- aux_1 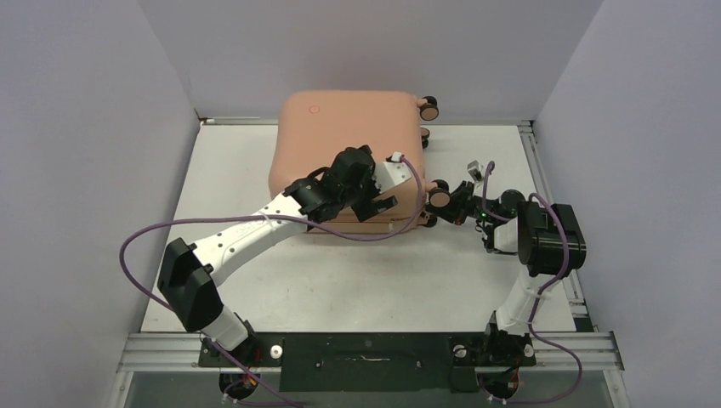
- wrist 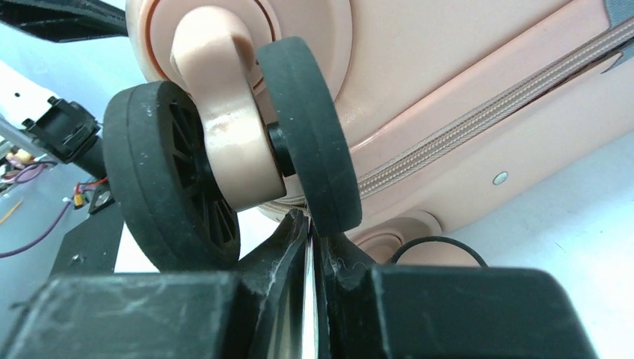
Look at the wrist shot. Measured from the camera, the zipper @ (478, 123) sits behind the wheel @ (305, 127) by 0.084 meters.
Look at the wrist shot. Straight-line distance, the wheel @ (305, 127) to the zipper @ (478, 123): 0.122 meters.
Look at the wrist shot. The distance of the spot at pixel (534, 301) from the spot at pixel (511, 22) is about 0.148 meters.
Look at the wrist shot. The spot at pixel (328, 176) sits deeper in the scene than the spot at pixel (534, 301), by 0.051 meters.
